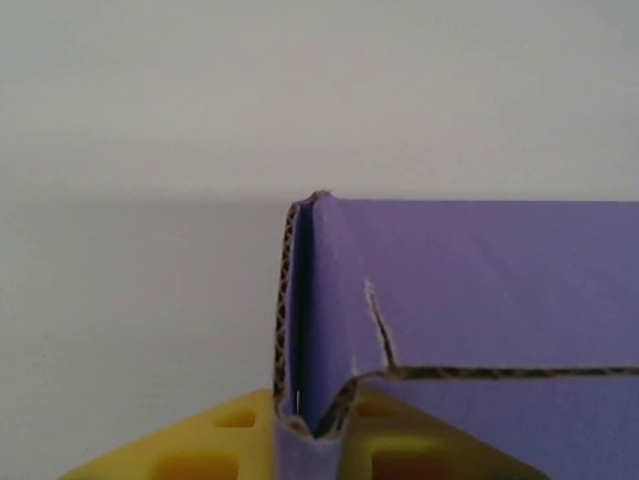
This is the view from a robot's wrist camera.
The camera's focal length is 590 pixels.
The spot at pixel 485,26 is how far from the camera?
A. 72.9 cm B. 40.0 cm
B
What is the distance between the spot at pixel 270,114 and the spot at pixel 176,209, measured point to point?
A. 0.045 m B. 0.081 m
B
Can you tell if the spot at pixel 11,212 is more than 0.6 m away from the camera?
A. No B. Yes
A
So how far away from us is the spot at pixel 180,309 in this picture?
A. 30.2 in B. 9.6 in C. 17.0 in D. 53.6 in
B
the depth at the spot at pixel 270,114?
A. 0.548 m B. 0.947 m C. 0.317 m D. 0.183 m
C
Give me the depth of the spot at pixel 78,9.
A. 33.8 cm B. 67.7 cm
A
